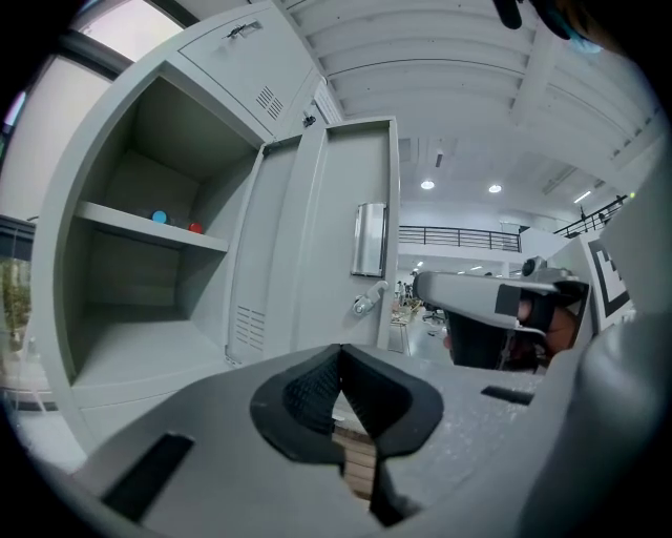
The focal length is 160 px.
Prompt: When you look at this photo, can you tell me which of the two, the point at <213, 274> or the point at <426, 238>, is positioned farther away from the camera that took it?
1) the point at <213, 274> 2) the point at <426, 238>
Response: 2) the point at <426, 238>

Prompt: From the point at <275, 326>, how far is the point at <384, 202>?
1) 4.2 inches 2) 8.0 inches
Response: 2) 8.0 inches

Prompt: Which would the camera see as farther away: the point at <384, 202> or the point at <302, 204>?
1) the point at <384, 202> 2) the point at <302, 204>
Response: 2) the point at <302, 204>

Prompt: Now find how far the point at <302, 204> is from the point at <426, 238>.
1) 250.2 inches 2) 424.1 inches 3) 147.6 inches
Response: 1) 250.2 inches

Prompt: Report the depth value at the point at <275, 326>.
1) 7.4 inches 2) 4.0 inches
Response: 1) 7.4 inches

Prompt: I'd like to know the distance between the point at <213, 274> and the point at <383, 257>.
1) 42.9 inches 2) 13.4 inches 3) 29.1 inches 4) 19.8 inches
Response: 2) 13.4 inches

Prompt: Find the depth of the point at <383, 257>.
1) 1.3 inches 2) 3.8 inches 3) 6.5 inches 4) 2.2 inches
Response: 3) 6.5 inches

